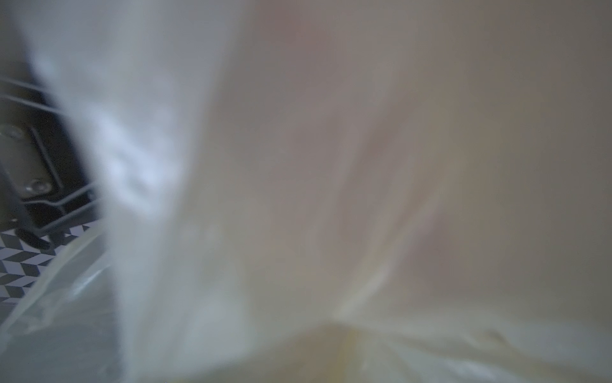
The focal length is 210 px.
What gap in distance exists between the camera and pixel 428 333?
118mm

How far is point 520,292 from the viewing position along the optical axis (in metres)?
0.119

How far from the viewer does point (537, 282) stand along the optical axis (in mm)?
119

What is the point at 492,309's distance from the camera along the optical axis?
11.9 cm
